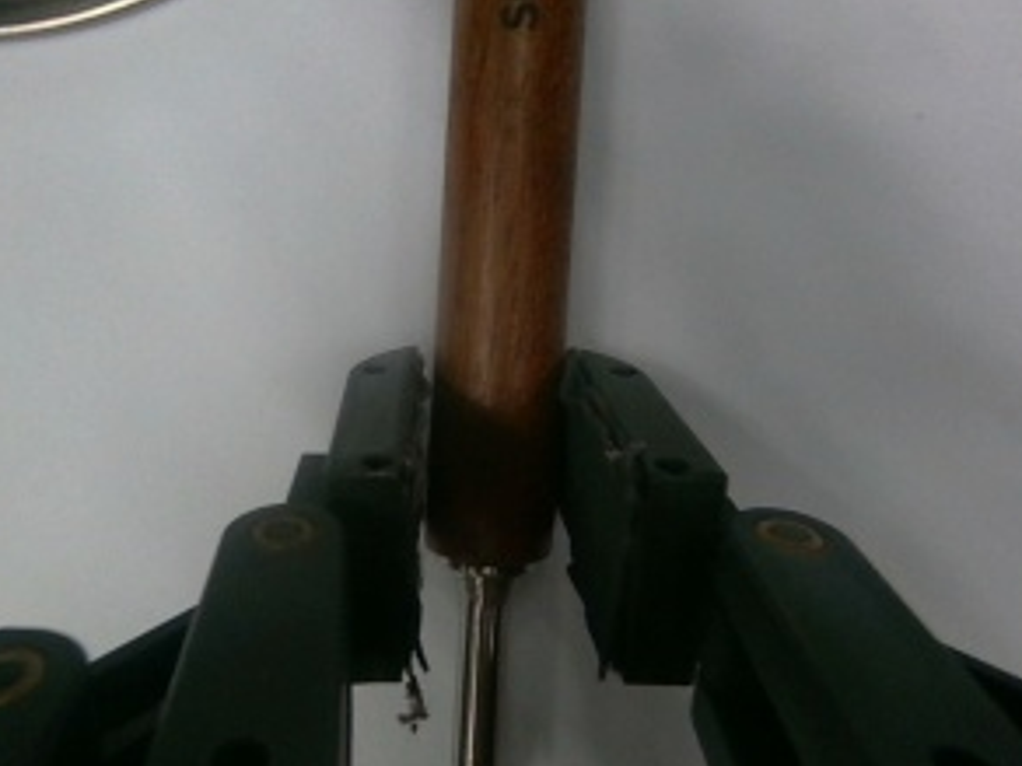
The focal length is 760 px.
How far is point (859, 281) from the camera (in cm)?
11.0
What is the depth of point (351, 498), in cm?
7.3
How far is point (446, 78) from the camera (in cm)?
11.3
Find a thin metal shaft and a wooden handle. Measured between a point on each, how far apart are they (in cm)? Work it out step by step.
Thin metal shaft: pixel (477, 697), depth ~ 9.4 cm
Wooden handle: pixel (512, 225), depth ~ 8.6 cm
Difference in the image plane ~ 5.7 cm
Depth difference = 9.4 - 8.6 = 0.8 cm
Distance = sqrt(difference in the image plane**2 + depth difference**2) = sqrt(5.7**2 + 0.8**2) = 5.8 cm
